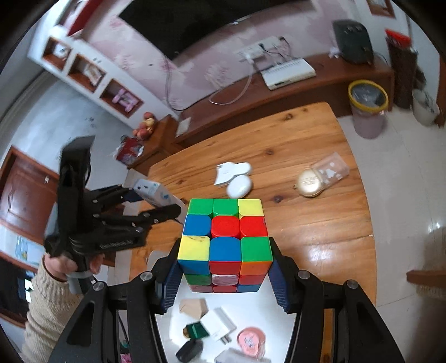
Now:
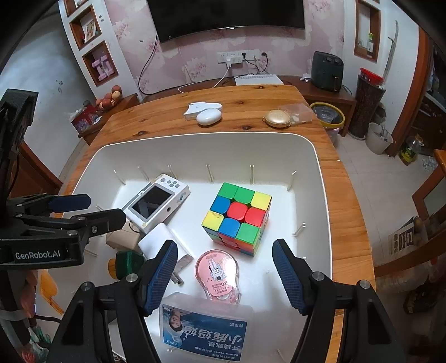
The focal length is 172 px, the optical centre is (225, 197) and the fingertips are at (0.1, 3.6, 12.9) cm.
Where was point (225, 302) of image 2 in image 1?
[253, 357]
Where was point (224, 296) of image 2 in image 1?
[253, 354]
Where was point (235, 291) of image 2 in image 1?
[260, 351]
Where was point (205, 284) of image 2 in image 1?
[242, 347]
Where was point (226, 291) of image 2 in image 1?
[254, 352]
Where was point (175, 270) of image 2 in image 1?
[225, 335]
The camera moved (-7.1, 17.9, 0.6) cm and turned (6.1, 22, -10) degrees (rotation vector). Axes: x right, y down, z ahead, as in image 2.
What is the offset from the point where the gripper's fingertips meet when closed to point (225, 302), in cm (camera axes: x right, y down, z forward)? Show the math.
Match in image 1: (253, 357)
Lens distortion: too large to triangulate
Depth ≈ 15.2 cm
Right of the camera ≈ 0.0 cm
Down from the camera ≈ 10.7 cm
Offset = (right, down, depth) - fingertips = (0.0, 10.7, 15.2) - (0.1, 3.6, 12.9) = (-0.1, 7.1, 2.3) cm
Between the fingers? no
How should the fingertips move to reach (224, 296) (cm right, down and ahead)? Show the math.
Match in image 1: (253, 354)
Lens distortion: too large to triangulate
Depth ≈ 15.4 cm
Right of the camera ≈ -0.1 cm
Down from the camera ≈ 10.1 cm
Offset = (right, down, depth) - fingertips = (-0.1, 10.1, 15.4) - (0.1, 3.6, 12.9) = (-0.2, 6.5, 2.5) cm
Between the fingers? no
